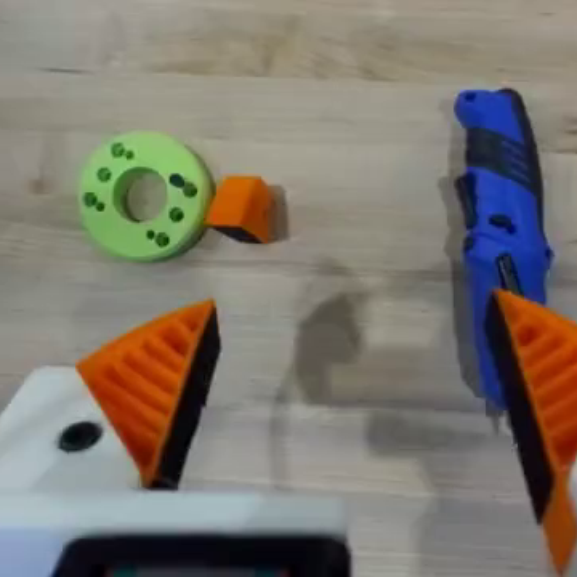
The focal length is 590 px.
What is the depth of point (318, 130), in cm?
41.3
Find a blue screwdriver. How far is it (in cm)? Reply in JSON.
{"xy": [505, 191], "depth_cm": 36.6}
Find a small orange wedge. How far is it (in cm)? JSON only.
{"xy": [244, 209], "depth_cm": 33.2}
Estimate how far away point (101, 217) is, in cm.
39.8
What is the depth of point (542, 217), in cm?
37.2
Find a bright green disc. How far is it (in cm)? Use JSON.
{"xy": [146, 194], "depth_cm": 41.5}
